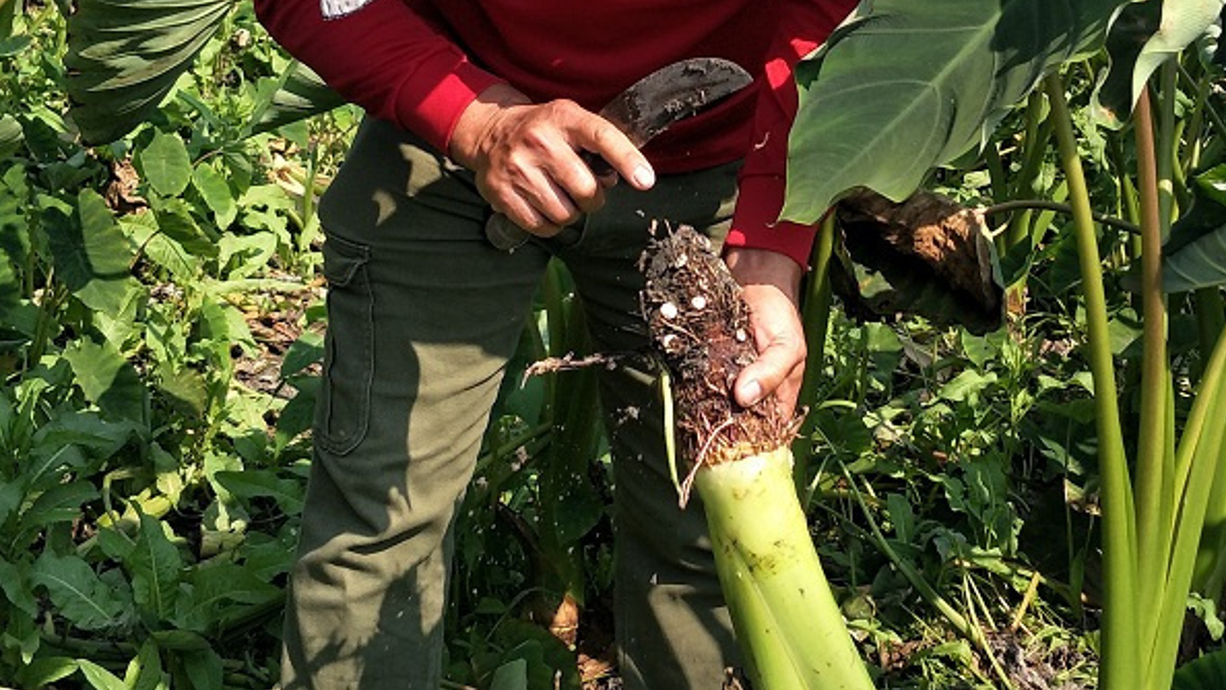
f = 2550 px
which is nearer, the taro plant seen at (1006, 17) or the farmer taro plant
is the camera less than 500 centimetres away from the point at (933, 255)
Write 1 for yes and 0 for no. 1
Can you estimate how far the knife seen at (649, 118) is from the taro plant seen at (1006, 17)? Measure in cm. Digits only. 36
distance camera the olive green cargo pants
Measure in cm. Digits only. 228
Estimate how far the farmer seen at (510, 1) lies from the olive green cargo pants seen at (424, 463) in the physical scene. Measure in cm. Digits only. 42
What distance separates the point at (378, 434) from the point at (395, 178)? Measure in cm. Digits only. 23
